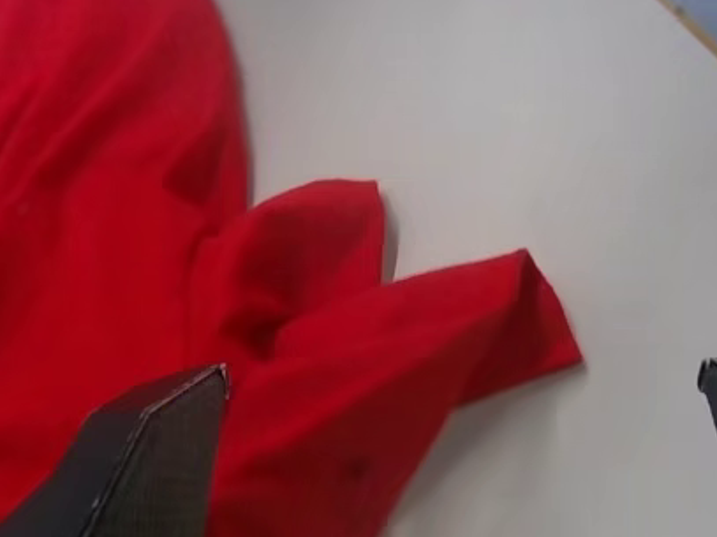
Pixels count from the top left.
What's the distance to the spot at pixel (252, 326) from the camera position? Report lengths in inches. The depth is 6.6 inches.
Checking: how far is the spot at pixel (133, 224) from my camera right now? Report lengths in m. Depth: 0.202 meters.
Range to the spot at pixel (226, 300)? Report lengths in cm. Somewhere near 17.0 centimeters.
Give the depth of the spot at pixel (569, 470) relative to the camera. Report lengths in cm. 14.3 centimeters, roughly.
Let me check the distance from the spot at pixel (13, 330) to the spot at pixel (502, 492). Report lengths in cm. Somewhere around 13.8 centimeters.
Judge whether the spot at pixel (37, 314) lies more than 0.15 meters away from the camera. Yep
